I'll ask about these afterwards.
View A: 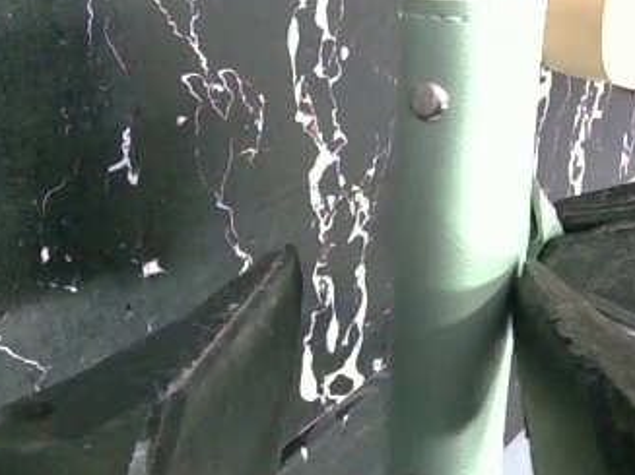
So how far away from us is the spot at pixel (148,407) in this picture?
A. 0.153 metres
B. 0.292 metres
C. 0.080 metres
C
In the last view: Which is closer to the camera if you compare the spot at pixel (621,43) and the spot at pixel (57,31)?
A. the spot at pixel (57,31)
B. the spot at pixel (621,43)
A
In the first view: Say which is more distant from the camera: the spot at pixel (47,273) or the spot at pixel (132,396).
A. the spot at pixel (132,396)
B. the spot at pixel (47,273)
B
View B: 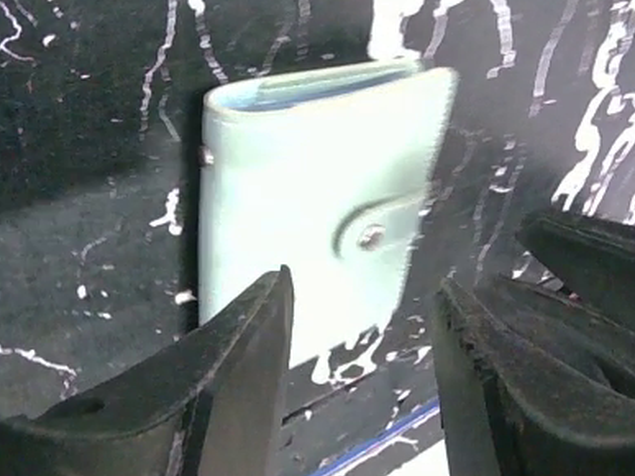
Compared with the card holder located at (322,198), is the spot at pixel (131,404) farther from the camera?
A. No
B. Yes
A
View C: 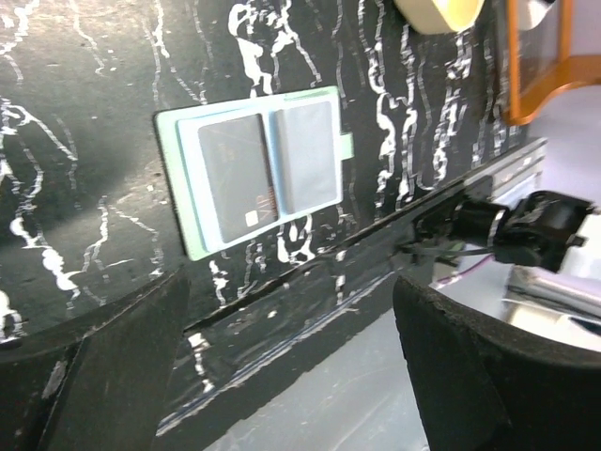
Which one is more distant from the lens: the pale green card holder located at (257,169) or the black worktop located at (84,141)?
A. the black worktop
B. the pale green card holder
B
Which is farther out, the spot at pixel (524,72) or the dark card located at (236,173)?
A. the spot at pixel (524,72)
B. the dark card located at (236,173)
A
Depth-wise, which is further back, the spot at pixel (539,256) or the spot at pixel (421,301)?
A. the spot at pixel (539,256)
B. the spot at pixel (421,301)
A
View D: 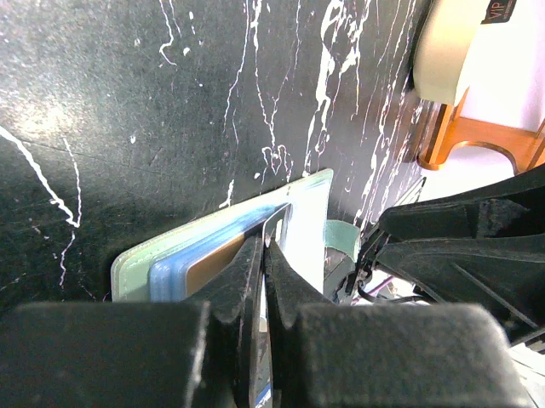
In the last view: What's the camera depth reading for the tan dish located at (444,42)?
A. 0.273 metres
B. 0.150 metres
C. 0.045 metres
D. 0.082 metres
A
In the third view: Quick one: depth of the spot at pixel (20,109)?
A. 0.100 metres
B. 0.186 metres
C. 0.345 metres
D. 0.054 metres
B
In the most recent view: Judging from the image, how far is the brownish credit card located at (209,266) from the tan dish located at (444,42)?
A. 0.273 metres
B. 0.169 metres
A
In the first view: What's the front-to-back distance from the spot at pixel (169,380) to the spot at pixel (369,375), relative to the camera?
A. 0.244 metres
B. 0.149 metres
A
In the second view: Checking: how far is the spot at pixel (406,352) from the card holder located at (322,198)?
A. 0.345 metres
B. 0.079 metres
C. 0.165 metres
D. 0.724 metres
C
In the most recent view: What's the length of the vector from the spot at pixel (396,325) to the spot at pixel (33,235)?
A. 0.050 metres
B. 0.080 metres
B
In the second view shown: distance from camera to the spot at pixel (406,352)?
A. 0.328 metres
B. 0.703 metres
A
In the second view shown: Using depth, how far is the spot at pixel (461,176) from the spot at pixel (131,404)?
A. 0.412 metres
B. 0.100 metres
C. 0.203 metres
C
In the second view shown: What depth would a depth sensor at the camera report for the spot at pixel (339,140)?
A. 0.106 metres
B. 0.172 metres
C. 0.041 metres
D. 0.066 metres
B
